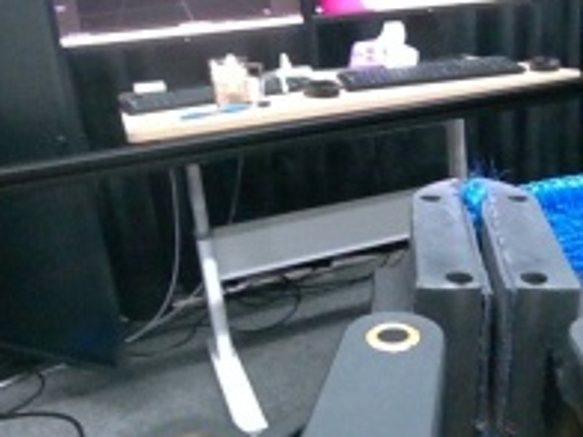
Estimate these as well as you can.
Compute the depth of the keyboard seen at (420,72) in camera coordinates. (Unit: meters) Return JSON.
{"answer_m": 1.462}
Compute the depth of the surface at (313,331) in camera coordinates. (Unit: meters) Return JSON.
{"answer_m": 1.923}
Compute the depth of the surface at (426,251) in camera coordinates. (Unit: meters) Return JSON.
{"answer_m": 0.089}
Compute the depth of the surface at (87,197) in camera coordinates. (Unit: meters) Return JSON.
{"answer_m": 1.492}
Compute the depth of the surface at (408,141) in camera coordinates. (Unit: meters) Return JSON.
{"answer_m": 2.221}
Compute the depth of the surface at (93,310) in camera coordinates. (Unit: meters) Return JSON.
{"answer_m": 1.596}
